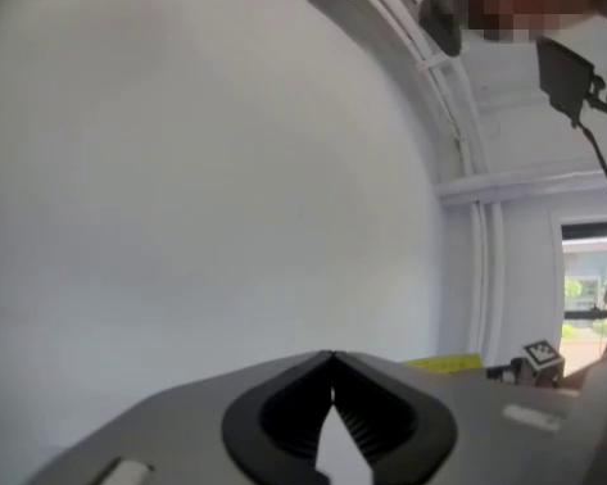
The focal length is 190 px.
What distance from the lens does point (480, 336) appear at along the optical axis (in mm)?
975

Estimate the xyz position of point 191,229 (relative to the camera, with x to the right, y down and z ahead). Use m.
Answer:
(-0.216, -0.028, 0.356)

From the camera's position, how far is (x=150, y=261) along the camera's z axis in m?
0.305

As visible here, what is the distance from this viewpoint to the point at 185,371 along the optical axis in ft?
0.996

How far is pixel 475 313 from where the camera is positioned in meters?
1.012

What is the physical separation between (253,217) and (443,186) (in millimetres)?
1360

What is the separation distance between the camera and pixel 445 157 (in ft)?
4.140

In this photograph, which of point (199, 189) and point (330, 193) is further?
point (330, 193)

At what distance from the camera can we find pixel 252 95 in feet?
1.462

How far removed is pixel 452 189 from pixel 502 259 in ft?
2.019

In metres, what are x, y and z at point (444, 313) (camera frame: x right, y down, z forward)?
(1.069, 0.535, 1.179)

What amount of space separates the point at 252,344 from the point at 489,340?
1.616m

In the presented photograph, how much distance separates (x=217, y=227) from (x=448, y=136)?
1.804m

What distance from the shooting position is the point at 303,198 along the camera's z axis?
20.28 inches

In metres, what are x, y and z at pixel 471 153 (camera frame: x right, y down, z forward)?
(1.261, -0.729, 1.108)

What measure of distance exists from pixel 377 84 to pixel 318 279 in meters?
1.066

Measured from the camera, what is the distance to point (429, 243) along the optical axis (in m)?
0.991

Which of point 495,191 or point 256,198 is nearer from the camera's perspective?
point 256,198

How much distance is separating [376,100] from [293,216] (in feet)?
2.623

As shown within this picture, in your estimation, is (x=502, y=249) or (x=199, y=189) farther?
(x=502, y=249)

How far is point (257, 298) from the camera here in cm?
41.7

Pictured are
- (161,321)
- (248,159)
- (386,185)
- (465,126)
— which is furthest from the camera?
(465,126)

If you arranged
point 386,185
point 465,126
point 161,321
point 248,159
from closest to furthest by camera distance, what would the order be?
point 161,321 → point 248,159 → point 386,185 → point 465,126
